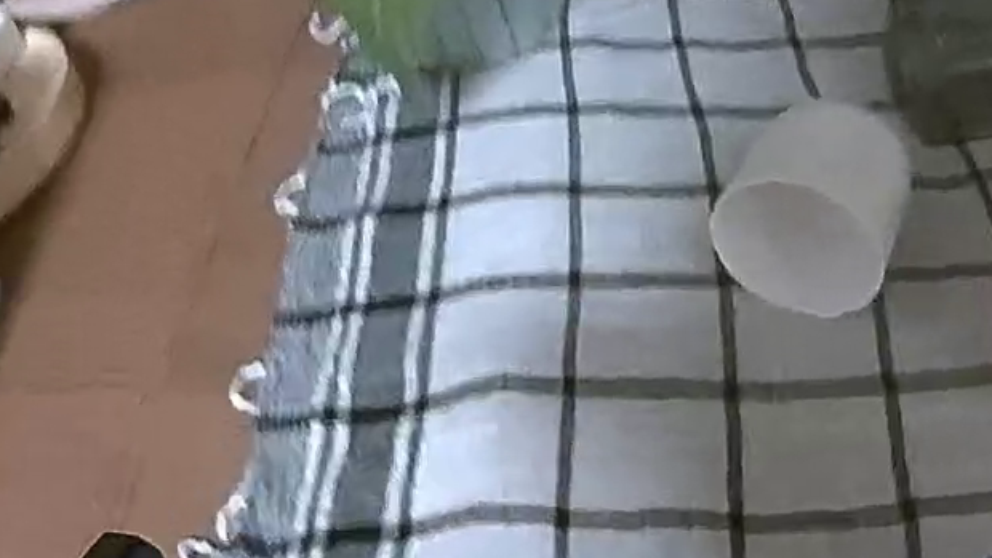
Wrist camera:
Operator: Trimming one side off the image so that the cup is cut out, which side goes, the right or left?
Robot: right
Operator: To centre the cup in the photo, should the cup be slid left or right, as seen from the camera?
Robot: left
